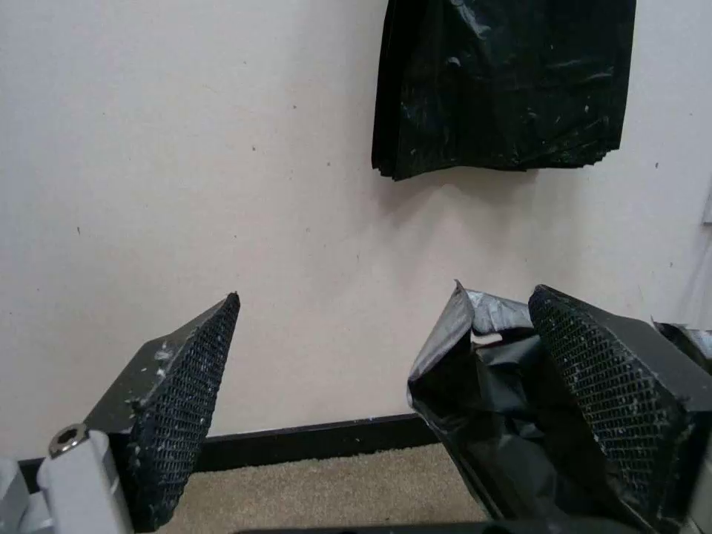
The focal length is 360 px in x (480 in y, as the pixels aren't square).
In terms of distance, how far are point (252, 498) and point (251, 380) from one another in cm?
14.8

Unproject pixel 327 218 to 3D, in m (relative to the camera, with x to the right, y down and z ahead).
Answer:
(-0.044, -0.061, 0.554)

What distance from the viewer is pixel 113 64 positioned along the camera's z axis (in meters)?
0.468

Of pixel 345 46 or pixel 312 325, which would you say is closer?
pixel 345 46

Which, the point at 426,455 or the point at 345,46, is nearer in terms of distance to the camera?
the point at 345,46

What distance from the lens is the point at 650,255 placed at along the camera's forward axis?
0.618 metres

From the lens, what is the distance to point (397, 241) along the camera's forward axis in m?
0.575

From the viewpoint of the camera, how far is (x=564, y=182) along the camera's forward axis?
571mm

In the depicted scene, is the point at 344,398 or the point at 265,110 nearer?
the point at 265,110

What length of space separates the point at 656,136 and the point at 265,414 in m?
0.722

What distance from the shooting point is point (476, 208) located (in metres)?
0.572

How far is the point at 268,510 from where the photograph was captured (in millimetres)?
589

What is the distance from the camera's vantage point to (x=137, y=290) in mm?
555

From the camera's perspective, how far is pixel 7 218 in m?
0.506

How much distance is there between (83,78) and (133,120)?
68mm

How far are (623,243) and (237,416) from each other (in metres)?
0.701

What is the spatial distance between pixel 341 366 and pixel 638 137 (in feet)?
1.795

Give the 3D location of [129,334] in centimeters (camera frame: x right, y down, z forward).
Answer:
(-36.3, 7.5, 57.2)

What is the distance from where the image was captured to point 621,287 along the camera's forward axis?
0.633 metres

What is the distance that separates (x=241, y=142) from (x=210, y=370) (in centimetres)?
45.1

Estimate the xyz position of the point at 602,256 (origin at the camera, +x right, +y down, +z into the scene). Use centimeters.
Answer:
(42.1, -1.8, 61.4)
